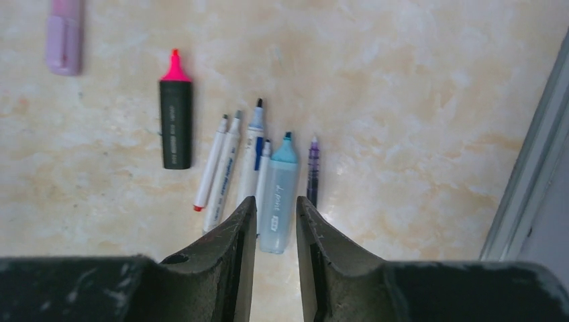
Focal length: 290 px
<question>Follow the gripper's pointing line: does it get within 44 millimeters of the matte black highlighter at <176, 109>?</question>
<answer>Nope.</answer>
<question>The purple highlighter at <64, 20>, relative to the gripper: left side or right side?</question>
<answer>Left.</answer>
